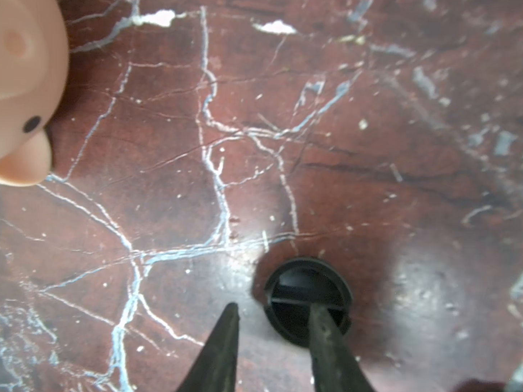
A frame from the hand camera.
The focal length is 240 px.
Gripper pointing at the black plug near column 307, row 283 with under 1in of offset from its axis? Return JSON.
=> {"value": true}
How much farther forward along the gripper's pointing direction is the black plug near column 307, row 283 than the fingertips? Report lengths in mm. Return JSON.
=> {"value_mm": 9}
